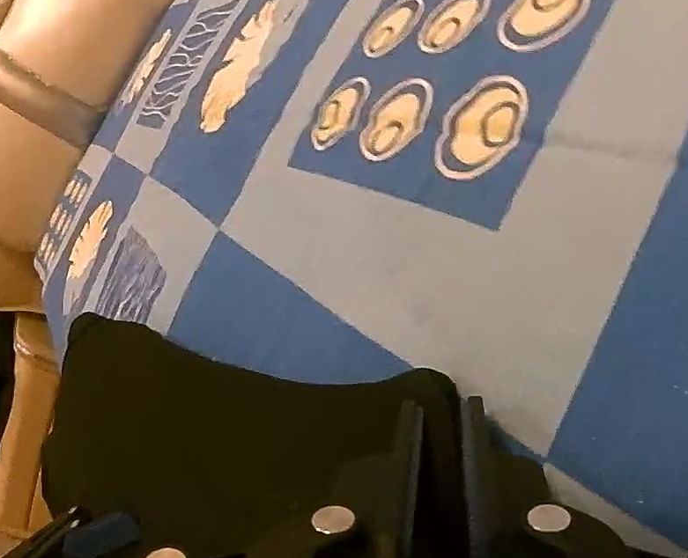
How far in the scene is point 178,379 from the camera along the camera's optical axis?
0.212 meters

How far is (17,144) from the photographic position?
0.746 meters

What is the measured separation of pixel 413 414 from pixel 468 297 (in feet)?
0.129

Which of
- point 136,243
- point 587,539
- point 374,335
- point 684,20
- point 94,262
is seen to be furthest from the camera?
point 94,262

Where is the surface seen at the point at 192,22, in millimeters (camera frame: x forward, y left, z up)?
(608, 201, 315)

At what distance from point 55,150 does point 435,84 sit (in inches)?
31.24

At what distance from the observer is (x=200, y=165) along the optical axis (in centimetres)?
35.7

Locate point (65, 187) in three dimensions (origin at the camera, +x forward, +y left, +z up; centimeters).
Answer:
(80.3, 46.5, 14.5)

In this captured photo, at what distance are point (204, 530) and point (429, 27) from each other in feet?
0.686

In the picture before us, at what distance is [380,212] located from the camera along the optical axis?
0.181m

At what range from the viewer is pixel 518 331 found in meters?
0.122

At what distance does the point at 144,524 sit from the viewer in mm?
209

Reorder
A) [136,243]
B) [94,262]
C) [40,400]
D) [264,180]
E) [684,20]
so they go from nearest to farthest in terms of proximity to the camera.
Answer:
[684,20]
[264,180]
[136,243]
[94,262]
[40,400]

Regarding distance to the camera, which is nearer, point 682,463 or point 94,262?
point 682,463

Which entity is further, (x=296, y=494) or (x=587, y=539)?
(x=296, y=494)

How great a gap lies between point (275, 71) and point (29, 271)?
2.434 feet

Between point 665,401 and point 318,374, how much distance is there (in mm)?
111

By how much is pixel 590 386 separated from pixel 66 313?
0.567 m

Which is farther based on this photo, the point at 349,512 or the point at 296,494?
the point at 296,494

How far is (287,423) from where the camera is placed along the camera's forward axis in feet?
0.503

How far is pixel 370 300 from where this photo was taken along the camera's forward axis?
0.168 metres

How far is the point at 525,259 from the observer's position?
0.128 m

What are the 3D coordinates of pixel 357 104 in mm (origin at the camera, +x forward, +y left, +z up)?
(222, -4, 74)
